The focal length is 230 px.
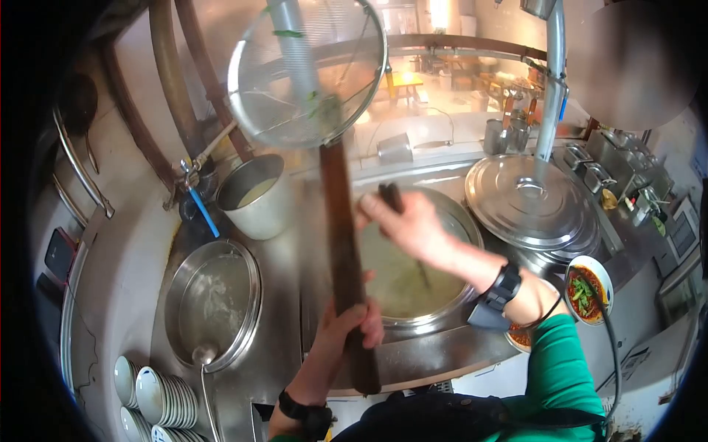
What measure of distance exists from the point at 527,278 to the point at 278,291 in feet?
2.527

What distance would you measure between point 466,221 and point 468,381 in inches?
42.20

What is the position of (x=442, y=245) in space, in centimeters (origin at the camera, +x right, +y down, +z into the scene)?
(7.7, 1.7, 24.2)

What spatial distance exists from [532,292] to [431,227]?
0.517ft

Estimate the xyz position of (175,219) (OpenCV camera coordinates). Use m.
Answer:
(-1.068, -0.060, 0.881)

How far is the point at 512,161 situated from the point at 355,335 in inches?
41.36

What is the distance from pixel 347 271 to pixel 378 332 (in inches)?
3.08

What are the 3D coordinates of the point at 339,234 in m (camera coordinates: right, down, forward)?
(-0.039, 0.005, 0.264)

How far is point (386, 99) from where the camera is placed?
10.004ft

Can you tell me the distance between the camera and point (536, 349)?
20.1 centimetres

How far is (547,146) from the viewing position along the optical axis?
0.790 metres

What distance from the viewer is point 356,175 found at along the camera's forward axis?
37.54 inches

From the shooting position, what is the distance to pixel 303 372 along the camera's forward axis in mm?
262

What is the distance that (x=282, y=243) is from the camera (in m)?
0.725

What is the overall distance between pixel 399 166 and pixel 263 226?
0.591 meters

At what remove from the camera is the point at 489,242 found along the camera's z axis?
0.717m

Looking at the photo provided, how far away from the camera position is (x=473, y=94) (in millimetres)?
2549

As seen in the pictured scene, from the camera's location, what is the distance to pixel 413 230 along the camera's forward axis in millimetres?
240
